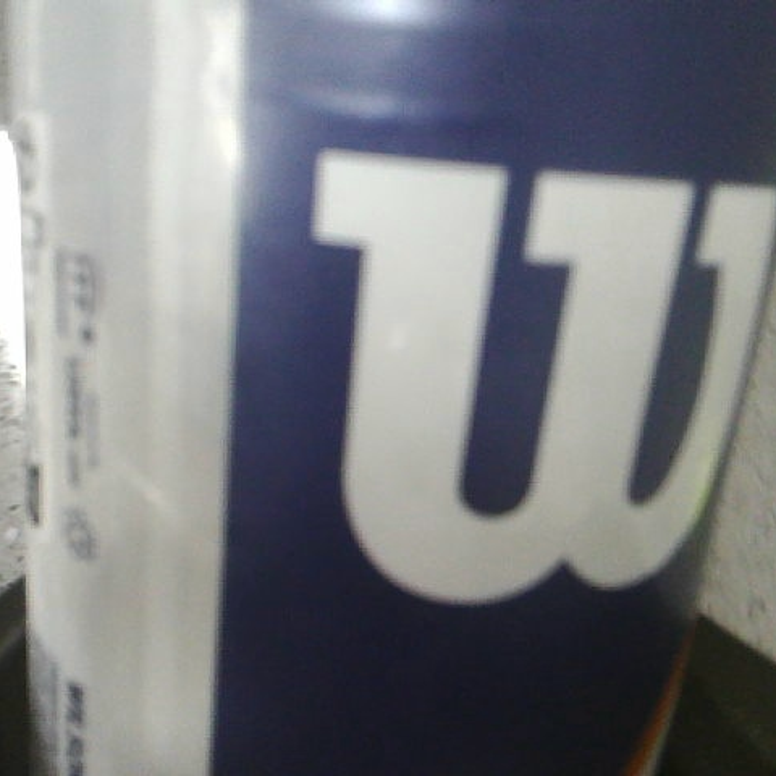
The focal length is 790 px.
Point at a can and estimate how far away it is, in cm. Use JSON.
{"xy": [400, 278], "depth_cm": 4.9}
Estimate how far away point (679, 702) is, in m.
0.07
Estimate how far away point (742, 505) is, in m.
0.26
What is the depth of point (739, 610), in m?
0.26
